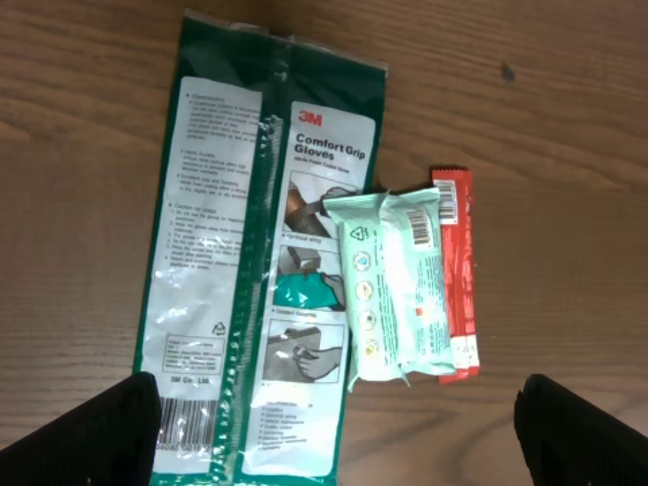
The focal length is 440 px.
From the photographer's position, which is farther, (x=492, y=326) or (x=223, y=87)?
(x=492, y=326)

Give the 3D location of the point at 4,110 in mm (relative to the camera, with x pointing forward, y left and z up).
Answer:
(253, 183, 76)

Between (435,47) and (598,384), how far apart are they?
30.6 centimetres

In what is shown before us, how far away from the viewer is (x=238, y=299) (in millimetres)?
274

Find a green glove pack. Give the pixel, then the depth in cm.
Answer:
(259, 243), 27.6 cm

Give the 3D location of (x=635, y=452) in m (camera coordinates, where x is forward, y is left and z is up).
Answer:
(0.060, -0.044, -0.030)

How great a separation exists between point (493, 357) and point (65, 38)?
36.0 centimetres

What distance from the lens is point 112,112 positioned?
267 mm

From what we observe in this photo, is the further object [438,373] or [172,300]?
[438,373]

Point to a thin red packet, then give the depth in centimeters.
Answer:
(456,270), 31.3 centimeters

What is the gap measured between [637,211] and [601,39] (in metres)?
0.150

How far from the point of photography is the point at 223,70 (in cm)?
27.7

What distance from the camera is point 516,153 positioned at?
0.339 meters

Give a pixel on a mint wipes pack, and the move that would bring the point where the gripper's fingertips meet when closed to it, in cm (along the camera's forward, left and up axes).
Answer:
(400, 282), offset (19.3, -4.9, 0.8)

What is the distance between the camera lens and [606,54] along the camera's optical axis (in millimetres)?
363

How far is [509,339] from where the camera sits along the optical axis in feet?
1.110

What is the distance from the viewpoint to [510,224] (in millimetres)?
338

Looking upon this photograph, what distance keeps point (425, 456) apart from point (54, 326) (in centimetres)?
26.5

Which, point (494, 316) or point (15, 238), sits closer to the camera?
point (15, 238)

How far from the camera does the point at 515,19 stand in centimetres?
34.0
